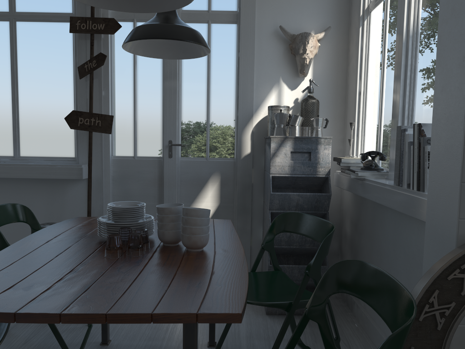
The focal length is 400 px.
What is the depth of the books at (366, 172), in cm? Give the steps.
Edge pixels: (345, 170), (387, 173)
True size ≈ 31.6 cm
Apparent size = √((387 - 345)² + (173 - 170)²) = 42 px
Depth = focal length × true size / apparent size = 400 × 31.6 / 42 = 301.0 cm
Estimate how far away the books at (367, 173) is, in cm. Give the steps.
Edge pixels: (342, 172), (388, 173)
True size ≈ 34.3 cm
Apparent size = √((388 - 342)² + (173 - 172)²) = 46 px
Depth = focal length × true size / apparent size = 400 × 34.3 / 46 = 298.3 cm
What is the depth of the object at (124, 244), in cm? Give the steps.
Edge pixels: (106, 242), (149, 242)
True size ≈ 20.7 cm
Apparent size = 149 - 106 = 43 px
Depth = focal length × true size / apparent size = 400 × 20.7 / 43 = 192.6 cm
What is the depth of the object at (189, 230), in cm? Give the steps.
Edge pixels: (157, 227), (209, 227)
True size ≈ 26.4 cm
Apparent size = 209 - 157 = 52 px
Depth = focal length × true size / apparent size = 400 × 26.4 / 52 = 203.1 cm
